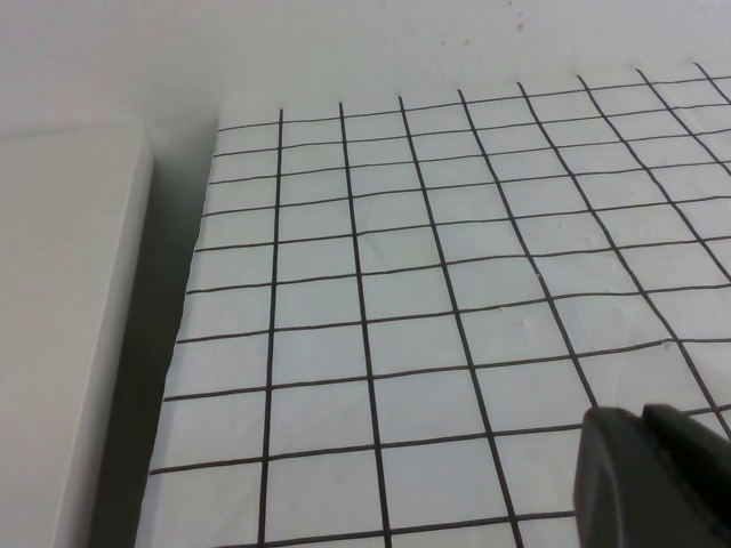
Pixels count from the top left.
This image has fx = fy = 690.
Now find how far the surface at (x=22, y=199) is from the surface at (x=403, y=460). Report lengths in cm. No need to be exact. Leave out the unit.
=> 35
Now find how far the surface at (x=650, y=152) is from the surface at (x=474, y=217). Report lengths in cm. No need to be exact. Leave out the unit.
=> 14
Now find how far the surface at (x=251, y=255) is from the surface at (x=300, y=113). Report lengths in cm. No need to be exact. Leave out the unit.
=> 19
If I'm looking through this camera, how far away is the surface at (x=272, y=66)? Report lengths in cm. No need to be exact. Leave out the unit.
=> 55
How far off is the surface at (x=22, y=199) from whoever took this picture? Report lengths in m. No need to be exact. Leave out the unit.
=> 0.50
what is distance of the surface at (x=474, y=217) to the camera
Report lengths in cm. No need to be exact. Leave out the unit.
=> 44
